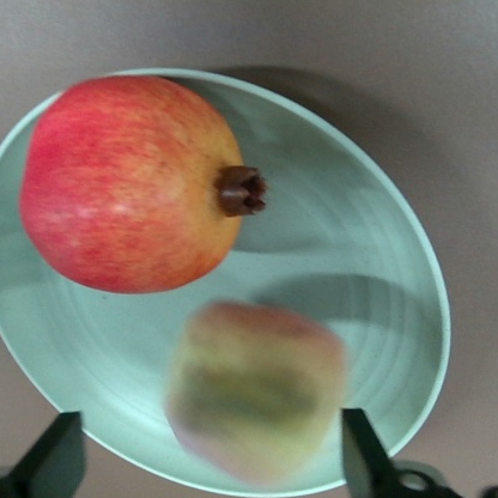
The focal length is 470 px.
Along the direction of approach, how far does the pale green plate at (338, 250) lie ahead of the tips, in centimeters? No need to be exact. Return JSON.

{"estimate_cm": 4}

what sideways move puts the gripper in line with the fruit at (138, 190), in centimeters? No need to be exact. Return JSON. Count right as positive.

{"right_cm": -2}

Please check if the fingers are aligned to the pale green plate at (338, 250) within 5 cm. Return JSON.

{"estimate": false}

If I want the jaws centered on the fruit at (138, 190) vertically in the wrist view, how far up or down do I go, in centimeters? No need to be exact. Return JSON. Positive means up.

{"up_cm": 8}

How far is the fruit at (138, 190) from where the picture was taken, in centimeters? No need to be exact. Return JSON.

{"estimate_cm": 14}

